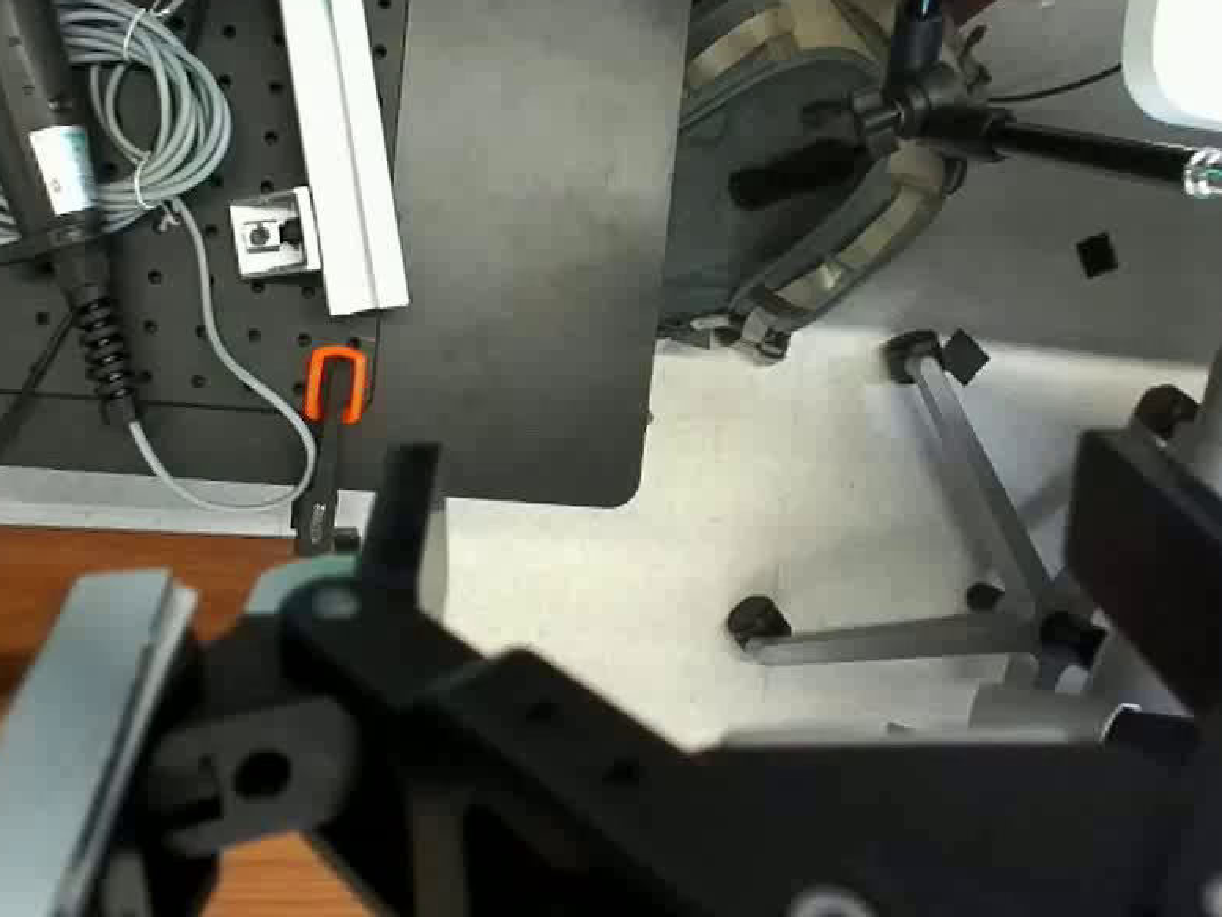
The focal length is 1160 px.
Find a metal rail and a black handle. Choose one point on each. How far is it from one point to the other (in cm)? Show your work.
Metal rail: pixel (331, 68), depth ≈ 53.8 cm
Black handle: pixel (24, 73), depth ≈ 49.0 cm
Offset in the image plane ≈ 12.1 cm
Depth offset = 53.8 − 49.0 = 4.8 cm
Distance = √(offset in the image plane² + depth offset²) = √(12.1² + 4.8²) = 13.0 cm
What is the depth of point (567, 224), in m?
0.59
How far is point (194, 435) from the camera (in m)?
0.55
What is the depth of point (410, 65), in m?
0.57
